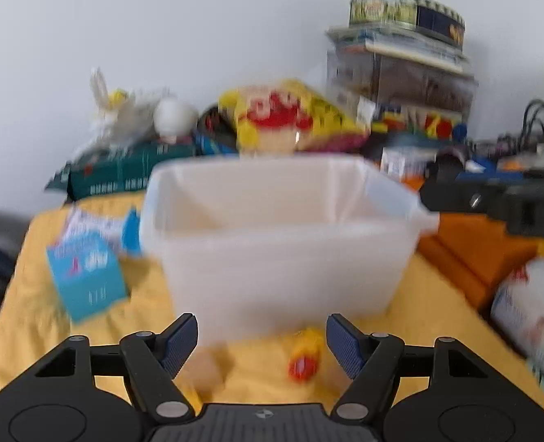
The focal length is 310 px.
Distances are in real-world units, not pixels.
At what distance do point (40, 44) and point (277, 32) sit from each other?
0.56 metres

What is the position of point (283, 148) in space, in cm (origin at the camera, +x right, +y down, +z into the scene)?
(2.0, -12.7, 52.8)

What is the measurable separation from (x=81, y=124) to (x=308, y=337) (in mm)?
680

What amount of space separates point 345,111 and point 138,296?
1.765ft

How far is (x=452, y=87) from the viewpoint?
54.6 cm

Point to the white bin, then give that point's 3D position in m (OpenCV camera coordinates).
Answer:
(282, 243), at (0.007, 0.016, 0.216)

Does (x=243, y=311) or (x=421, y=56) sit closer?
(x=243, y=311)

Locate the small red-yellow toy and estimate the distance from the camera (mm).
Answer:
(304, 359), 254 mm

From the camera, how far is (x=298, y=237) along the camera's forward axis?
0.714 ft

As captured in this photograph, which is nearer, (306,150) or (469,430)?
(469,430)

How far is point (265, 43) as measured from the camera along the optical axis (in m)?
0.64

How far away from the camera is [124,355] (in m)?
0.08

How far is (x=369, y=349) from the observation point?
0.10m

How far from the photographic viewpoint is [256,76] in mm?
678

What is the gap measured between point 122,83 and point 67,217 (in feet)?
1.20

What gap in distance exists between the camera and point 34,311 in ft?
0.86

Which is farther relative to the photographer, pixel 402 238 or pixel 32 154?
pixel 32 154

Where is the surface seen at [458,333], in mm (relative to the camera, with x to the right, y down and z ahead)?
(219, 124, 290)

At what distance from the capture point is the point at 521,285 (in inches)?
11.25
